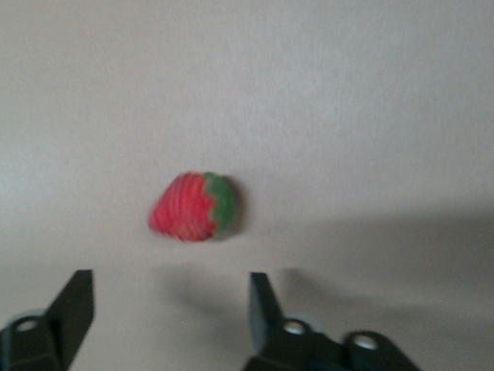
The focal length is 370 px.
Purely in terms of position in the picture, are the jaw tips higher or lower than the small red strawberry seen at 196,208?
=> lower
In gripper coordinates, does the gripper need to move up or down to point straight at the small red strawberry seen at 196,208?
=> up
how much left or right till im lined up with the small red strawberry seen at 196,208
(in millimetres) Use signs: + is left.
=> -10
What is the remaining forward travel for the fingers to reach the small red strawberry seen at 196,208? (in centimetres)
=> 1.3
